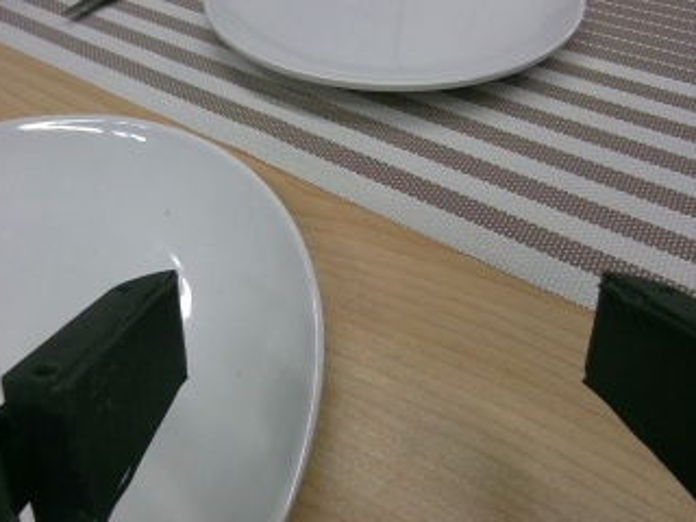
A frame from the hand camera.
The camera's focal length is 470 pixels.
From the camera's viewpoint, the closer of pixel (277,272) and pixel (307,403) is pixel (307,403).
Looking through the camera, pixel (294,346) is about 4.9 inches away.
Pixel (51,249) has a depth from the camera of 6.4 inches.
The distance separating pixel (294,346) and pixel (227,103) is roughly 5.7 inches.
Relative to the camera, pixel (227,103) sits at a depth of 8.8 inches.
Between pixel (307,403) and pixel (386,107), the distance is 5.9 inches.
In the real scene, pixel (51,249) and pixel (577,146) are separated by 8.2 inches, point to point.
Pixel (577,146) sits 7.9 inches from the camera.
